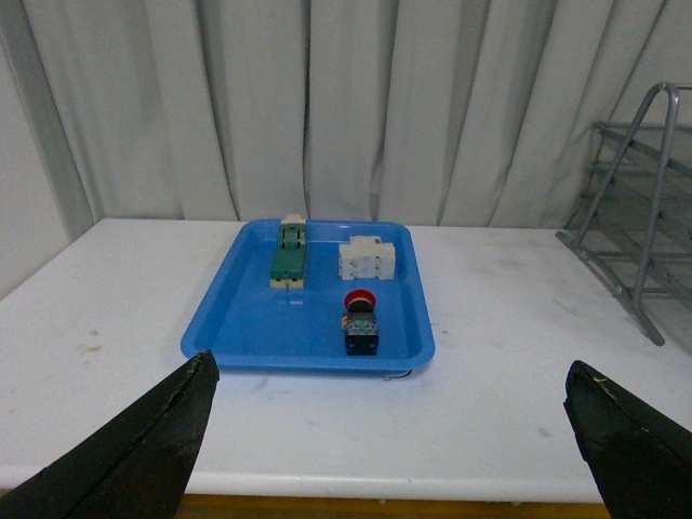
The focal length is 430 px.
Compare the depth of point (274, 22) and point (193, 158); which is closer to the camera? Answer in a sentence. -> It looks like point (274, 22) is nearer.
Compare the depth of point (489, 420) and point (241, 231); which is closer to the camera? Answer in a sentence. -> It looks like point (489, 420) is nearer.
Compare the depth of point (446, 221) and point (321, 138); which is closer to the camera? Answer in a sentence. -> It looks like point (321, 138) is nearer.
Find the depth of point (551, 186). Tell me briefly. -> Somewhere near 0.700 m.
